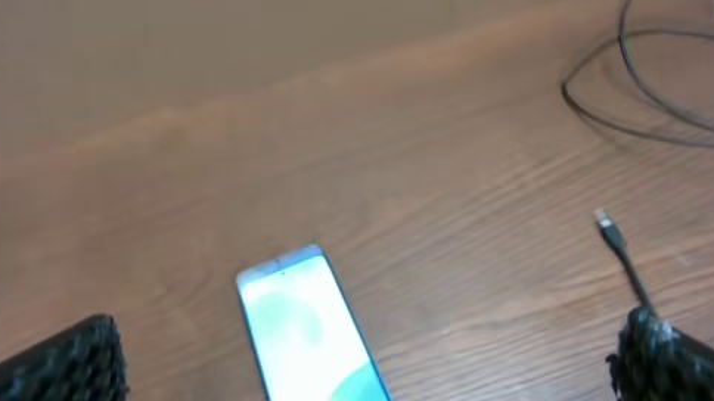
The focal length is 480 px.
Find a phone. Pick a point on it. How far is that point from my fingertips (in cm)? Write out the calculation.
Where the fingertips would meet: at (352, 341), depth ≈ 9.5 cm
Phone: at (328, 392), depth ≈ 31.5 cm
Forward = object depth - fingertip depth = 31.5 - 9.5 = 22.0 cm
Right of the fingertips ≈ -1.8 cm
Down from the fingertips ≈ 11.2 cm
Distance = sqrt(forward^2 + right^2 + down^2) = sqrt(22.0^2 + (-1.8)^2 + 11.2^2) = 24.8 cm
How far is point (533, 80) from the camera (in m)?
0.533
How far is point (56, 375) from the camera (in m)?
0.071
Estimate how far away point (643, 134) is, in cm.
45.8
